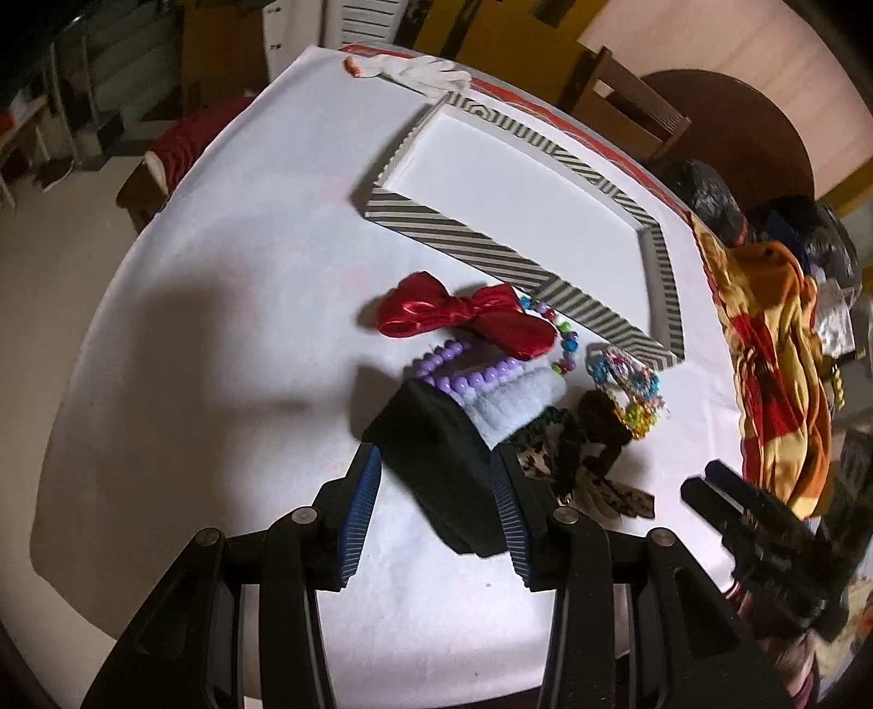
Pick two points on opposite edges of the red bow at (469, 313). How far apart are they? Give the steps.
Real size ~ 10.7 cm
Edge pixels: (384, 299), (554, 328)
Size in pixels = sqrt((554 - 384)**2 + (328 - 299)**2) = 172 px
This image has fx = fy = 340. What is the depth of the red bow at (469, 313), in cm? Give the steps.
Depth = focal length * real size / size in pixels = 340 * 10.7 / 172 = 21.2 cm
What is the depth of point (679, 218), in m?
0.512
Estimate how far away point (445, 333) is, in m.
0.228
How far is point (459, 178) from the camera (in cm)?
28.4
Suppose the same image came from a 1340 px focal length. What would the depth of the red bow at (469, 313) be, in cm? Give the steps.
Depth = focal length * real size / size in pixels = 1340 * 10.7 / 172 = 83.4 cm
